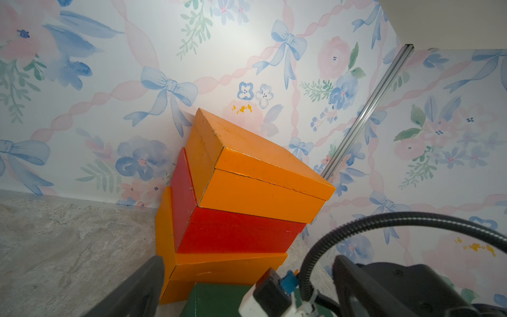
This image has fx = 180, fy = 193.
Looking at the red box at 208,230 and the top orange box at 249,177, the one lying farther from the gripper's fingertips is the red box.
To align with the gripper, the bottom orange box at 240,269 must be shifted in the image frame to the right.
The top orange box at 249,177 is the target; the vertical direction the bottom orange box at 240,269 needs to travel in the image is up.
